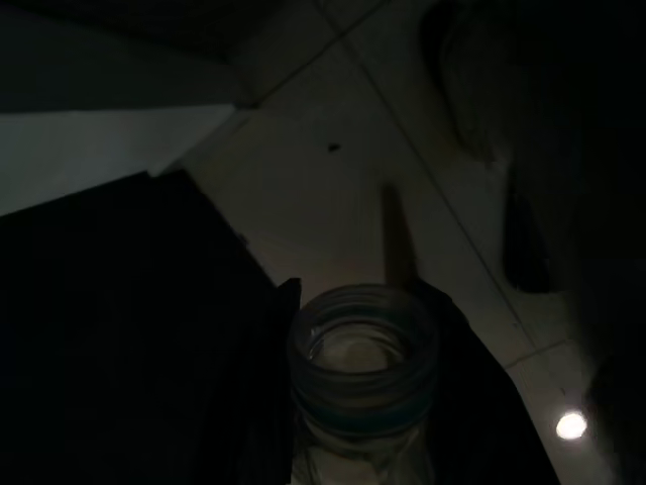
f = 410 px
Camera distance of the spot at x=397, y=37? 21.1 in from the camera.
How far is the spot at x=245, y=104 from me, looking through this camera? Somewhere near 22.1 in.
camera to the spot at x=486, y=203 distance pls Depth: 23.0 in.
Tell which is farther away: the spot at x=385, y=15 or the spot at x=561, y=414. The spot at x=561, y=414 is the farther one.
